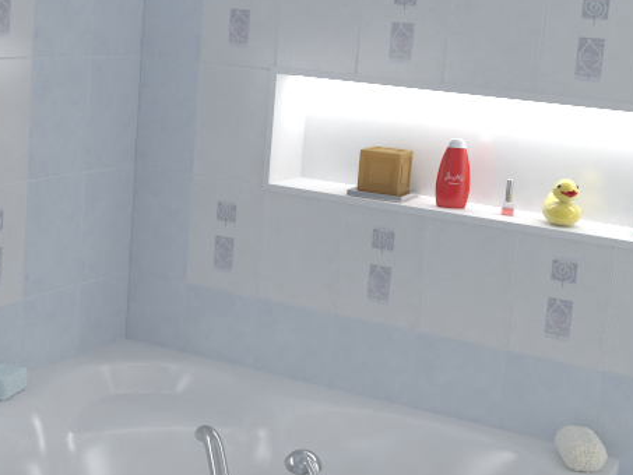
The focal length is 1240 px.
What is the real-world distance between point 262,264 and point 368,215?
1.24ft

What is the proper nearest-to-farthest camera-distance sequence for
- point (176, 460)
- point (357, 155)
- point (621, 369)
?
point (621, 369), point (176, 460), point (357, 155)

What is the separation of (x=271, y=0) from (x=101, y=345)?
3.83 feet

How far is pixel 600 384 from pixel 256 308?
1.01 m

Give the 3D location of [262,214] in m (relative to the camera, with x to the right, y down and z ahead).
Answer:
(-0.16, -0.07, 3.59)

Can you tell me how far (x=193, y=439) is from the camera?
11.1 feet

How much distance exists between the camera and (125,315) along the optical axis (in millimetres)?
3856

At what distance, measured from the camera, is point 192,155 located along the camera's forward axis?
367cm

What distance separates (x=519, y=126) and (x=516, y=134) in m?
0.02

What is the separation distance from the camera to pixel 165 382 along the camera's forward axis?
367cm

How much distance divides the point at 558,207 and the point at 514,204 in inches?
9.1

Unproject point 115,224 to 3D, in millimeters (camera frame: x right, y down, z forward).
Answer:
(-610, -40, 3729)

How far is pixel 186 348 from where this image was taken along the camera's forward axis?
3778mm

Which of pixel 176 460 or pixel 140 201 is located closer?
pixel 176 460

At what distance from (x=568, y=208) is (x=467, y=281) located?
1.08 feet

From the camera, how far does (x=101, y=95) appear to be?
11.7 feet

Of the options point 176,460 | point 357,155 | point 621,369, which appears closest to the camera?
point 621,369

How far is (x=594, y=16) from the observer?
308 centimetres

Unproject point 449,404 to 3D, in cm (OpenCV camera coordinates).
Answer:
(36, 45, 340)

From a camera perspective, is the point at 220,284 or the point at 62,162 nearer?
the point at 62,162

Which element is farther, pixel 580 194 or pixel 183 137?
pixel 183 137

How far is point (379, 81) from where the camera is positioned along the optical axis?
3362 mm

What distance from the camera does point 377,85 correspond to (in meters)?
3.58
